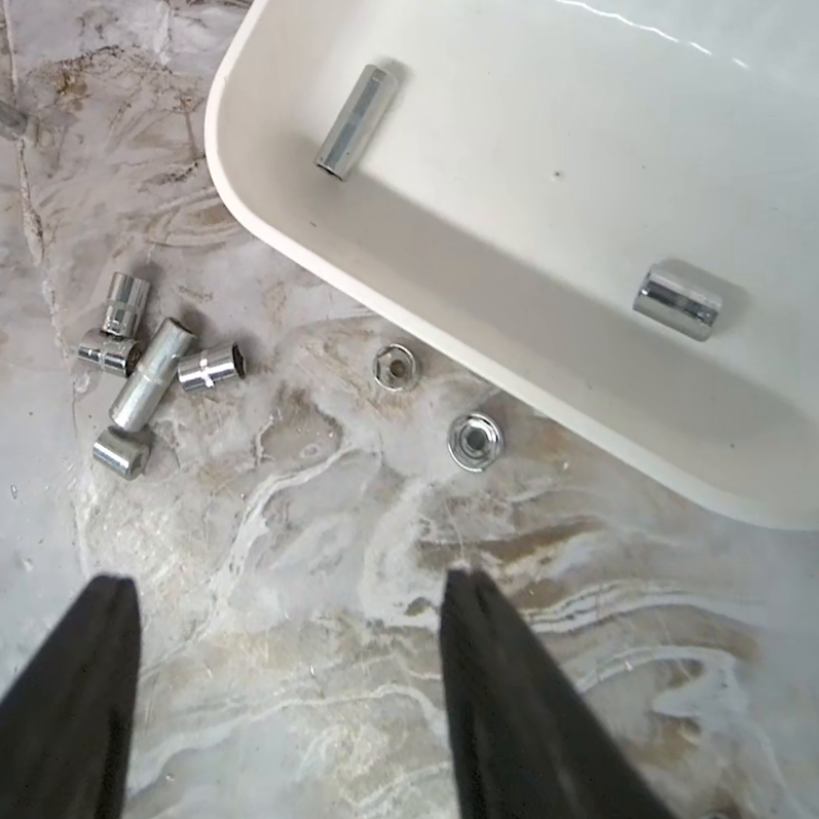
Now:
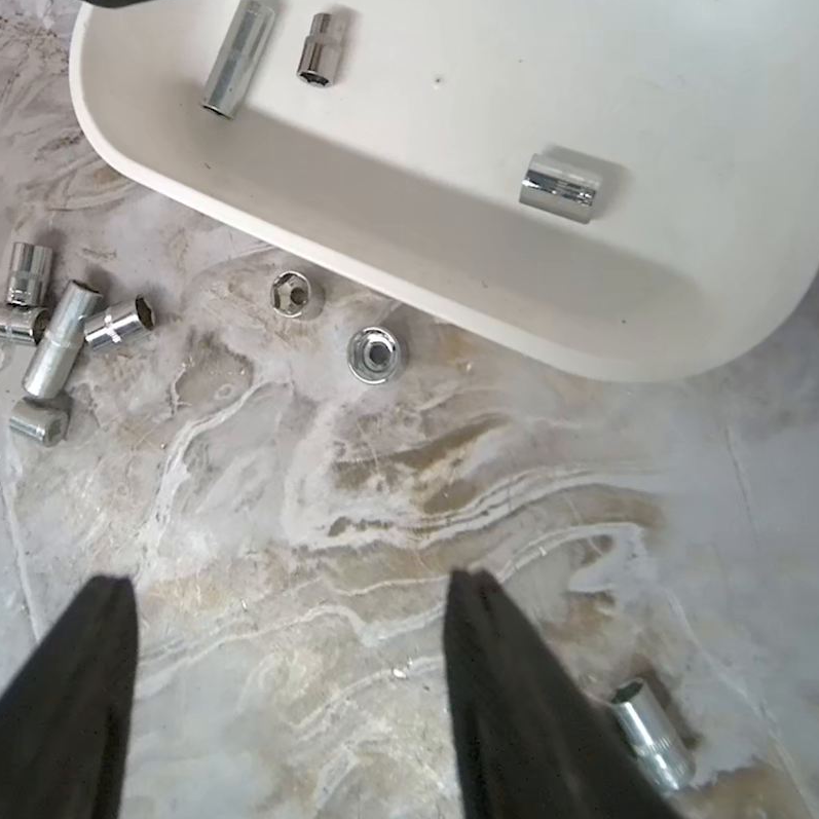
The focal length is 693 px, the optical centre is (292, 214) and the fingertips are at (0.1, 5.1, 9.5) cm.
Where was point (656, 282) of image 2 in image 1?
[772, 412]
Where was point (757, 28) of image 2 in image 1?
out of view
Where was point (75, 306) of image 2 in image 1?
[170, 344]
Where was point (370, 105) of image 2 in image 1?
[486, 189]
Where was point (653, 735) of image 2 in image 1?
out of view
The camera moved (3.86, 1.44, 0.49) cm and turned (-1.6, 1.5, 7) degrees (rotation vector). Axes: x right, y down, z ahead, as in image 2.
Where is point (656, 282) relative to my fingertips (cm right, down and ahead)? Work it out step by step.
Same point in image 1: (772, 412)
Lens distortion: small
With the camera's turn undone = (772, 412) rotated by (1.6, -1.5, -7) degrees = (761, 331)
Shift in x = 761 - 656 = 105 px
Pixels from centre = 761 - 292 = 469 px
Depth = (focal length * move right - pixels from centre * move ahead) / shift = (693 * 3.86 - 469 * 0.49) / 105 = (2674.98 - 229.81) / 105 = 2445.17 / 105 = 23.3 cm
Right of the camera: about 12.3 cm
Down from the camera: about 2.1 cm
From the fingertips = (right, down, depth) - fingertips = (12.3, 2.1, 23.3) - (0.1, 5.1, 9.5) = (12.2, -3.0, 13.8) cm
Is that point where the fingertips would close? no
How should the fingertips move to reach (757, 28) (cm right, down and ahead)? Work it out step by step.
Same point in image 1: out of view, so can't triangulate
Depth: about 24.1 cm
Right of the camera: about 16.2 cm
Down from the camera: about -6.1 cm
From the fingertips = (right, down, depth) - fingertips = (16.2, -6.1, 24.1) - (0.1, 5.1, 9.5) = (16.1, -11.2, 14.6) cm
Is that point where the fingertips would close? no
